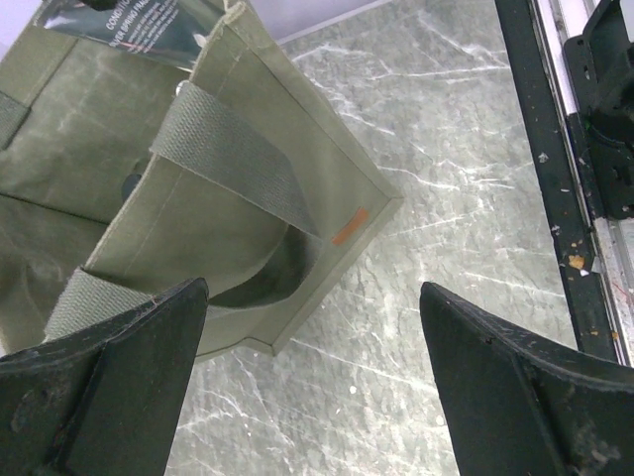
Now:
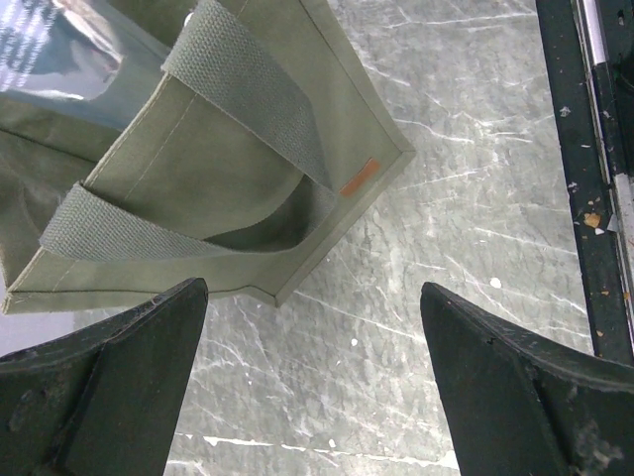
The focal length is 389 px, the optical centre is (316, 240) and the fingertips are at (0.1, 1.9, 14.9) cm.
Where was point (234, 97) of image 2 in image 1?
[219, 166]
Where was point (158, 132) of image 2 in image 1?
[151, 208]
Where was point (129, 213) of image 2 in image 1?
[131, 289]
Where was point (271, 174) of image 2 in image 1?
[260, 230]
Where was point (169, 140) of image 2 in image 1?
[162, 213]
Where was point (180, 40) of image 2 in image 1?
[166, 123]
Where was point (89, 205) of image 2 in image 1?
[92, 288]
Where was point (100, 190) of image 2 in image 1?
[101, 272]
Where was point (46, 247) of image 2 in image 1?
[52, 336]
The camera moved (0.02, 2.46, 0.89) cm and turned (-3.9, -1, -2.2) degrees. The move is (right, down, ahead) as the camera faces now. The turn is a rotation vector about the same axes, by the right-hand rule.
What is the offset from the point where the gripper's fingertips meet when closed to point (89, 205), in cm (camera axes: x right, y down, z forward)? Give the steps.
Same point in image 1: (92, 288)
Lens distortion: small
With the camera's turn undone = (92, 288) rotated by (3.9, 1, 2.2) degrees = (101, 253)
Shift in y = 253 − 205 = 48 px
Pixels from centre = 253 − 240 = 13 px
Depth = (focal length × move down − pixels from centre × move ahead) ÷ shift = (389 × 2.46 − 13 × 0.89) ÷ 48 = (956.94 − 11.57) ÷ 48 = 945.37 ÷ 48 = 19.7 cm
Right of the camera = (x − centre x) × depth ÷ focal length = (89 − 316) × 19.7 ÷ 389 = -11.5 cm
Down from the camera = (y − centre y) × depth ÷ focal length = (205 − 240) × 19.7 ÷ 389 = -1.8 cm
Offset = (right, down, depth) − fingertips = (-11.5, -1.8, 19.7) − (0.1, 1.9, 14.9) = (-11.6, -3.7, 4.8) cm
Is that point where the fingertips would close? no
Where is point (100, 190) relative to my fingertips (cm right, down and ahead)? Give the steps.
Same point in image 1: (101, 272)
Lens distortion: small
With the camera's turn undone = (101, 272) rotated by (3.9, 1, 2.2) degrees = (110, 237)
Shift in y = 237 − 190 = 47 px
Pixels from centre = 237 − 240 = -3 px
Depth = (focal length × move down − pixels from centre × move ahead) ÷ shift = (389 × 2.46 − (-3) × 0.89) ÷ 47 = (956.94 − (-2.67)) ÷ 47 = 959.61 ÷ 47 = 20.4 cm
Right of the camera = (x − centre x) × depth ÷ focal length = (100 − 316) × 20.4 ÷ 389 = -11.3 cm
Down from the camera = (y − centre y) × depth ÷ focal length = (190 − 240) × 20.4 ÷ 389 = -2.6 cm
Offset = (right, down, depth) − fingertips = (-11.3, -2.6, 20.4) − (0.1, 1.9, 14.9) = (-11.4, -4.5, 5.5) cm
Is that point where the fingertips would close? no
